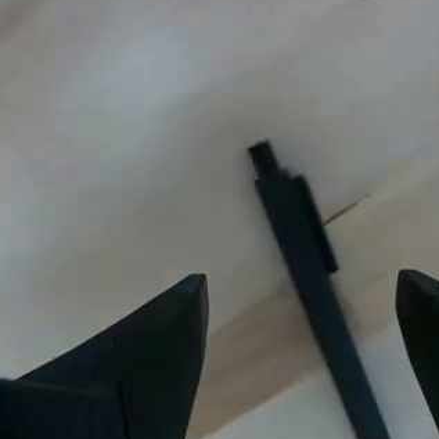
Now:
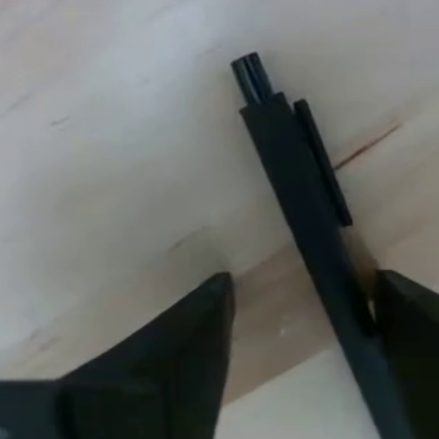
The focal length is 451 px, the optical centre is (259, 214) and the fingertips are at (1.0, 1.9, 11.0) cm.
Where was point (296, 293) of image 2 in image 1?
[289, 326]
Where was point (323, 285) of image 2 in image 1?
[312, 320]
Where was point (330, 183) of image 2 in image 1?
[321, 237]
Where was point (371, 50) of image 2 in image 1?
[348, 138]
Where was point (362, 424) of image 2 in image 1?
out of view
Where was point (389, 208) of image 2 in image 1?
[363, 258]
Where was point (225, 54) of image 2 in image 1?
[234, 138]
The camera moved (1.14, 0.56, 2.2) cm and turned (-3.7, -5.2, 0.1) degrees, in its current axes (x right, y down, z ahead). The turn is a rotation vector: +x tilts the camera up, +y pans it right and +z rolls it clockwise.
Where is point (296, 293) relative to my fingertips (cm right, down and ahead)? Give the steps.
Match in image 1: (289, 326)
Lens distortion: small
Corrected for the turn = (289, 326) rotated by (3.7, 5.2, -0.1) degrees = (330, 296)
Parallax in x = 330 - 296 = 34 px
Pixels from centre = 330 - 259 = 71 px
Depth = (focal length * move right - pixels from centre * move ahead) / parallax = (451 * 1.14 - 71 * 2.2) / 34 = (514.14 - 156.2) / 34 = 357.94 / 34 = 10.5 cm
Right of the camera = (x - centre x) * depth / focal length = (296 - 259) * 10.5 / 451 = 0.9 cm
Down from the camera = (y - centre y) * depth / focal length = (293 - 214) * 10.5 / 451 = 1.8 cm
Offset = (right, down, depth) - fingertips = (0.9, 1.8, 10.5) - (1.0, 1.9, 11.0) = (-0.1, -0.1, -0.5) cm
Between the fingers? yes
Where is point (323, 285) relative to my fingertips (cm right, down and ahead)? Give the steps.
Match in image 1: (312, 320)
Lens distortion: small
Corrected for the turn = (312, 320) rotated by (3.7, 5.2, -0.1) degrees = (353, 291)
Parallax in x = 353 - 323 = 30 px
Pixels from centre = 353 - 259 = 94 px
Depth = (focal length * move right - pixels from centre * move ahead) / parallax = (451 * 1.14 - 94 * 2.2) / 30 = (514.14 - 206.8) / 30 = 307.34 / 30 = 10.2 cm
Right of the camera = (x - centre x) * depth / focal length = (323 - 259) * 10.2 / 451 = 1.4 cm
Down from the camera = (y - centre y) * depth / focal length = (285 - 214) * 10.2 / 451 = 1.6 cm
Offset = (right, down, depth) - fingertips = (1.4, 1.6, 10.2) - (1.0, 1.9, 11.0) = (0.4, -0.3, -0.8) cm
Between the fingers? yes
